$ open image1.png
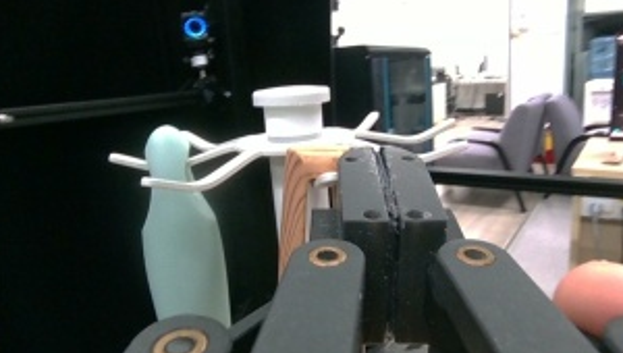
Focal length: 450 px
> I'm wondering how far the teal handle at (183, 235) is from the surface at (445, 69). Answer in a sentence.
They're about 5.02 m apart.
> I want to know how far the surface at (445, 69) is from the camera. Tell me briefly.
Approximately 4.78 m.
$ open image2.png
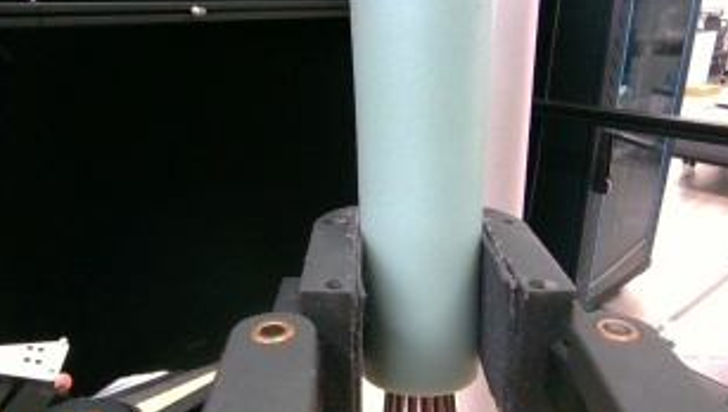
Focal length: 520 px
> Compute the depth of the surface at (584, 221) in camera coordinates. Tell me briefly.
Roughly 1.48 m.
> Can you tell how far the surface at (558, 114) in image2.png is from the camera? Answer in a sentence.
The depth is 1.20 m.
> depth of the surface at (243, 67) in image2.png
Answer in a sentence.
The surface at (243, 67) in image2.png sits about 1.17 m away.
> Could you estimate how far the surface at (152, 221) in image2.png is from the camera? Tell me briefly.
Maybe 1.15 m.
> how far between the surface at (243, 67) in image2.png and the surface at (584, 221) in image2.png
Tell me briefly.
approx 1.02 m
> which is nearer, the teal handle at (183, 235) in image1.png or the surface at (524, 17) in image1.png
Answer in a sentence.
It's the teal handle at (183, 235) in image1.png.
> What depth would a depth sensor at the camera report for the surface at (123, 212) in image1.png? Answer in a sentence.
That's 1.23 m.
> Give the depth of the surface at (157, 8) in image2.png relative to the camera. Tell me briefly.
0.99 m, roughly.
